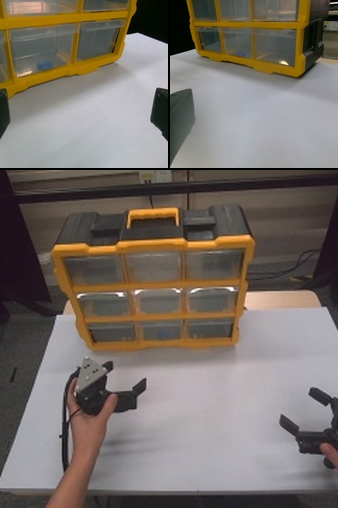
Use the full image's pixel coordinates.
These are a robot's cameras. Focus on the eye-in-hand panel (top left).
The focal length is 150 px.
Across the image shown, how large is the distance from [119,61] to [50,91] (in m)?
0.217

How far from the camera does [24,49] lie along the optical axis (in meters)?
0.221

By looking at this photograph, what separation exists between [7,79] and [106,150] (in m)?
0.177

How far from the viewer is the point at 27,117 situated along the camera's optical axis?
0.210 meters

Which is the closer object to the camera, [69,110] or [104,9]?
[69,110]

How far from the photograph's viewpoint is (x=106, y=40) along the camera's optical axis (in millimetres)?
338

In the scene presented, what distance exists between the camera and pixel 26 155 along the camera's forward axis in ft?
0.548

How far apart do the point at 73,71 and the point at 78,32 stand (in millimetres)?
73

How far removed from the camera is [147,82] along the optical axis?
34.1cm

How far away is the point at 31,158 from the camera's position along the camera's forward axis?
16.6cm

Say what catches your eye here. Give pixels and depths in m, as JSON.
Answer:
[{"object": "box", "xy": [21, 84], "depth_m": 0.235}]

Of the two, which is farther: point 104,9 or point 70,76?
point 70,76

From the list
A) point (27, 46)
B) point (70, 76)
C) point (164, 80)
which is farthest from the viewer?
point (164, 80)

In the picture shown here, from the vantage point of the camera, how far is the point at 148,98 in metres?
0.294

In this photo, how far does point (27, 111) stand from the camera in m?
0.219

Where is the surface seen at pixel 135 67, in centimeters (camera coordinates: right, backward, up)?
(12.3, -38.9, 4.0)

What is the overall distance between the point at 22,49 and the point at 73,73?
11.3cm

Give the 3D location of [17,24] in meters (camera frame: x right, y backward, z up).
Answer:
(-0.086, -0.188, 0.077)
